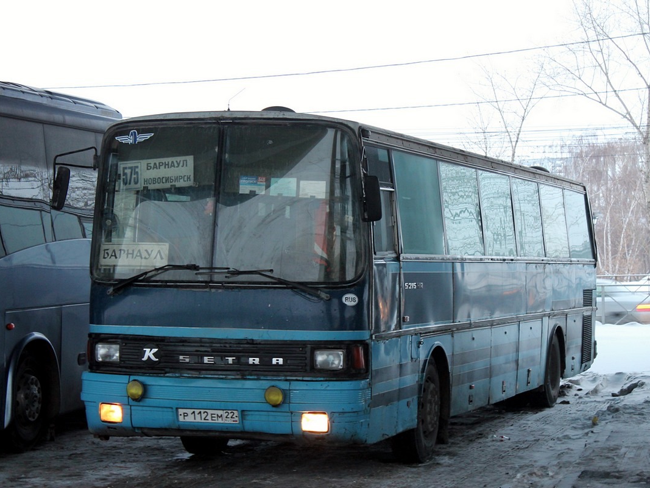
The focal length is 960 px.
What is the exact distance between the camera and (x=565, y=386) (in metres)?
15.9

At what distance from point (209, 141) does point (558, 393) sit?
28.2 ft

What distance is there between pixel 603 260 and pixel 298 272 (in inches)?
2741

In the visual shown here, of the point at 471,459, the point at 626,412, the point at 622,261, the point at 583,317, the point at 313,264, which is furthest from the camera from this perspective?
the point at 622,261

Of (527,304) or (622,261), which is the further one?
(622,261)

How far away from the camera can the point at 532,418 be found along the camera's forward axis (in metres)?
12.6

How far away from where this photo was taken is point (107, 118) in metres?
11.5

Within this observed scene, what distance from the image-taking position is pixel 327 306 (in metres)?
7.27

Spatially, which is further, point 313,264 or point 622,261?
point 622,261

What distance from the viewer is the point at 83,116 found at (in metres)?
11.0

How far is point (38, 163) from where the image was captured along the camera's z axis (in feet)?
32.8

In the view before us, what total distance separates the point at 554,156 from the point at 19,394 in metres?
60.0

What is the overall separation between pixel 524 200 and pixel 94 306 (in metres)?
6.89

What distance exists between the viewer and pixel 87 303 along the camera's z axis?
10.7m

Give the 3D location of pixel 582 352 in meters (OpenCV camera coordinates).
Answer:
(4.13, 1.74, 15.49)

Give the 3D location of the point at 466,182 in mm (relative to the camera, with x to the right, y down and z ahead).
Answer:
(1572, -678, 10679)

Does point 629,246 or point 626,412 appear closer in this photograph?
point 626,412

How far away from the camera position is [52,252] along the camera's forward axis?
1004 centimetres

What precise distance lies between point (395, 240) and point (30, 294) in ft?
12.4

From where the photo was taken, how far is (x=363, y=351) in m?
7.37

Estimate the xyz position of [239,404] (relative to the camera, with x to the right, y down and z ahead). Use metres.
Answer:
(-0.65, 1.21, 7.31)

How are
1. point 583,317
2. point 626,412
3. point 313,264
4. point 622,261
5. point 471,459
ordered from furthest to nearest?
point 622,261 → point 583,317 → point 626,412 → point 471,459 → point 313,264

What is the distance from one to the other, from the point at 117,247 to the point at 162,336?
850mm
